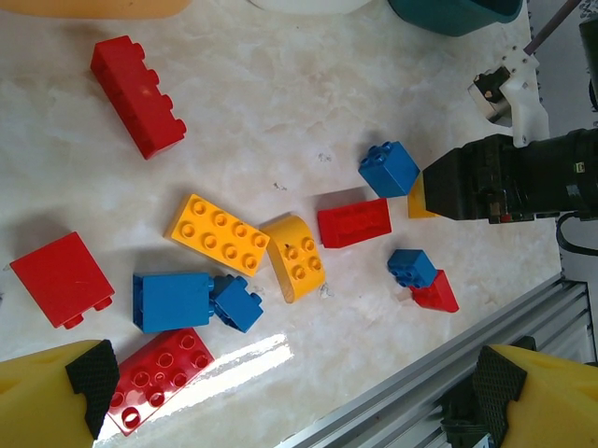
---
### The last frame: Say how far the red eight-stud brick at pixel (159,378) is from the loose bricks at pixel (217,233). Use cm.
Looks like 9.4 centimeters.

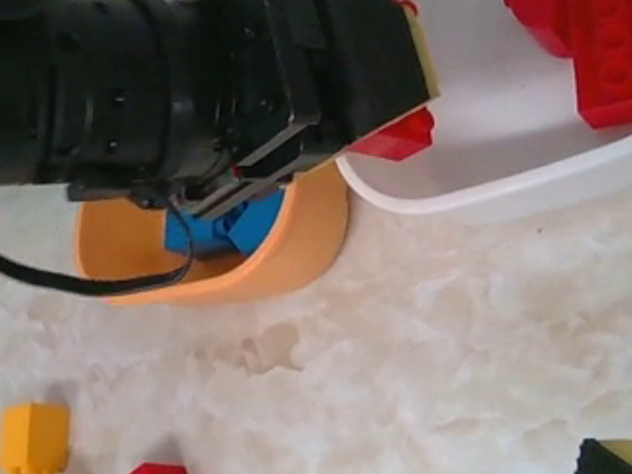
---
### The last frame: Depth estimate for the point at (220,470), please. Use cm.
Around 42.1 centimeters.

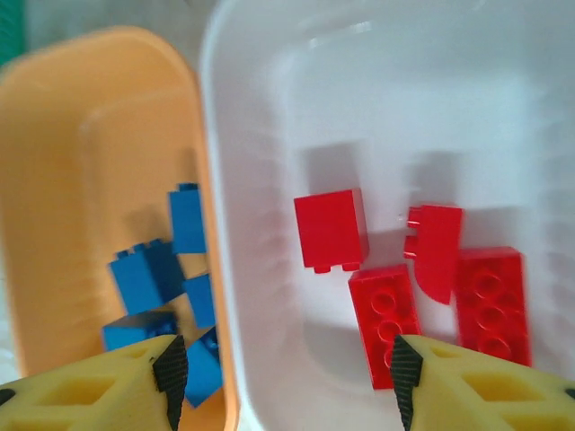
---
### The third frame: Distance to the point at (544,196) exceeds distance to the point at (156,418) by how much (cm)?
Estimated 10.0 centimeters.

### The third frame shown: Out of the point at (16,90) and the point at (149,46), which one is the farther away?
I'd go with the point at (16,90).

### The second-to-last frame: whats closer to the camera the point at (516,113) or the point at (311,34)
Should be the point at (311,34).

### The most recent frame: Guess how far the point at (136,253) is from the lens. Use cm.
Approximately 22.6 centimeters.

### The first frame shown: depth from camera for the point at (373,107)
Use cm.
It's about 35.3 centimeters away.

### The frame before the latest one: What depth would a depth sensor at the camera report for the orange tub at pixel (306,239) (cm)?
37.4 centimeters.

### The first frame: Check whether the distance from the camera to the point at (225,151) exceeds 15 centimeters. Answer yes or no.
Yes

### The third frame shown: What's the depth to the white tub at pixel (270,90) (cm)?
About 20.0 centimeters from the camera.

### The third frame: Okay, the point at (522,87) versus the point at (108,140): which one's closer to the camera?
Closer: the point at (522,87)

